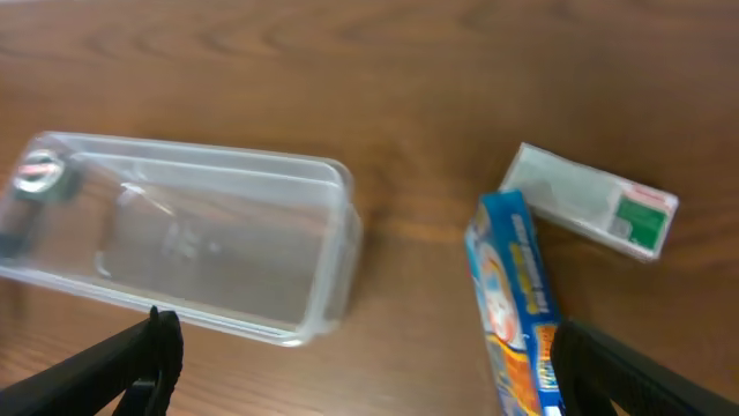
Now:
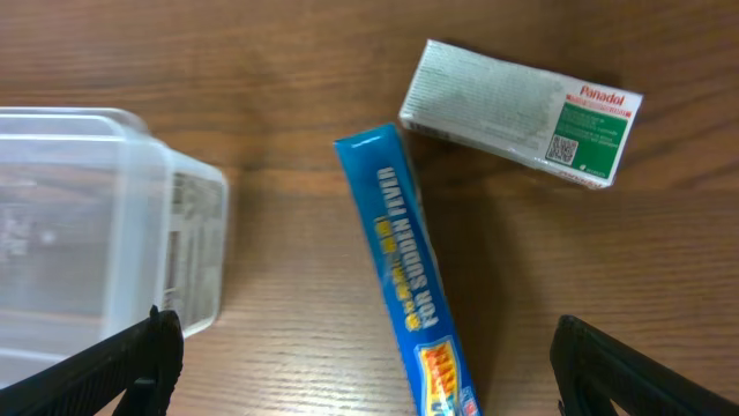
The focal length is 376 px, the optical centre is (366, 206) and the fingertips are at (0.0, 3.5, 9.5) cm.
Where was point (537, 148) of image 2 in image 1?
[600, 223]
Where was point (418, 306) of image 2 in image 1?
[537, 299]
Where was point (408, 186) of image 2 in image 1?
[529, 227]
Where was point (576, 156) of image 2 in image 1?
[629, 233]
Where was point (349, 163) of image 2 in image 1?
[491, 207]
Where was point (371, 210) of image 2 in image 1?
[505, 237]
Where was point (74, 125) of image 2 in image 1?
[299, 168]
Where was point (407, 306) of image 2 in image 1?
[529, 298]
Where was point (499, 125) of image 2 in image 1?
[573, 205]
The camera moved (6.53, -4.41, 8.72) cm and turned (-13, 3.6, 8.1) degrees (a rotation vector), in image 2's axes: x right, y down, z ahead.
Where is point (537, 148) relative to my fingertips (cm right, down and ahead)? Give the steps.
In image 1: (600, 223)
Lens distortion: small
Corrected for the turn = (600, 223) rotated by (13, -3.6, -8.1) degrees = (568, 107)
Parallax in y = 107 − 148 = -41 px
Pixels from centre = 107 − 206 = -99 px
Depth = (focal length × move down − pixels from centre × move ahead) ÷ parallax = (376 × (-4.41) − (-99) × 8.72) ÷ (-41) = (-1658.16 − (-863.28)) ÷ (-41) = -794.88 ÷ (-41) = 19.4 cm
Right of the camera = (x − centre x) × depth ÷ focal length = (537 − 366) × 19.4 ÷ 376 = 8.8 cm
Down from the camera = (y − centre y) × depth ÷ focal length = (148 − 206) × 19.4 ÷ 376 = -3.0 cm
From the fingertips = (right, down, depth) − fingertips = (8.8, -3.0, 19.4) − (0.0, 3.5, 9.5) = (8.8, -6.5, 9.9) cm
Is that point where the fingertips would close? no
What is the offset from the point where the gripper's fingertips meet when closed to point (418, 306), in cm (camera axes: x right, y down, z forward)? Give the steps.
In image 1: (537, 299)
Lens distortion: small
Corrected for the turn = (537, 299) rotated by (13, -3.6, -8.1) degrees = (511, 189)
Parallax in y = 189 − 306 = -117 px
Pixels from centre = 189 − 206 = -17 px
Depth = (focal length × move down − pixels from centre × move ahead) ÷ parallax = (376 × (-4.41) − (-17) × 8.72) ÷ (-117) = (-1658.16 − (-148.24)) ÷ (-117) = -1509.92 ÷ (-117) = 12.9 cm
Right of the camera = (x − centre x) × depth ÷ focal length = (418 − 366) × 12.9 ÷ 376 = 1.8 cm
Down from the camera = (y − centre y) × depth ÷ focal length = (306 − 206) × 12.9 ÷ 376 = 3.4 cm
From the fingertips = (right, down, depth) − fingertips = (1.8, 3.4, 12.9) − (0.0, 3.5, 9.5) = (1.8, -0.1, 3.4) cm
Is that point where the fingertips would close? no
